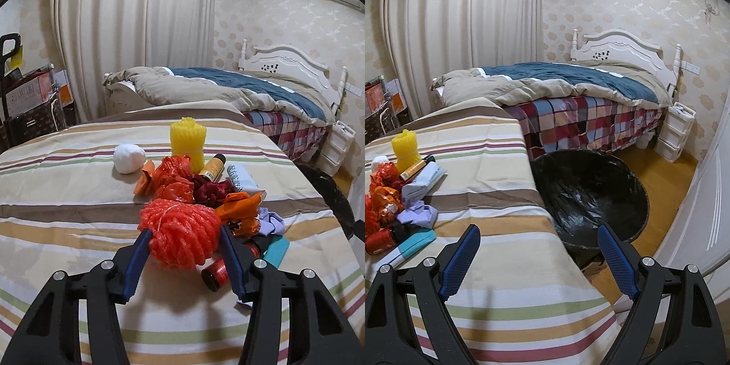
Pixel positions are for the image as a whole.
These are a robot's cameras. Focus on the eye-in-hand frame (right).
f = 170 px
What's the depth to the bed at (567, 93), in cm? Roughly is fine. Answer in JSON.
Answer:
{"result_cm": 62}
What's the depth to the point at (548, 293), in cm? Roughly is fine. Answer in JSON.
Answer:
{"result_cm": 13}
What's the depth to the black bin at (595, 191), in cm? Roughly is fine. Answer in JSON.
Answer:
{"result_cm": 45}
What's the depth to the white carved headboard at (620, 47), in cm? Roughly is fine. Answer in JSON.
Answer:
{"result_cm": 151}
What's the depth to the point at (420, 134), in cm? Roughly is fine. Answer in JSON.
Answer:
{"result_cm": 34}
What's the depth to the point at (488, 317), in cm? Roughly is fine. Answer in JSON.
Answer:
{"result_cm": 11}
